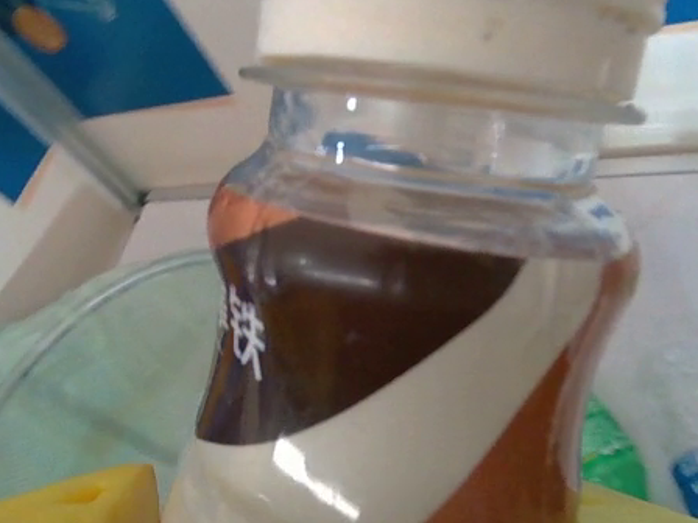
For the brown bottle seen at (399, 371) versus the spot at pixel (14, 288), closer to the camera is the brown bottle seen at (399, 371).
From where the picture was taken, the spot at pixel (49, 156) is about 80 cm away.
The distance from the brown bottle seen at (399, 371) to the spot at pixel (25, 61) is 82 cm.
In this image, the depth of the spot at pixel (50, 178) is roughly 80 cm.
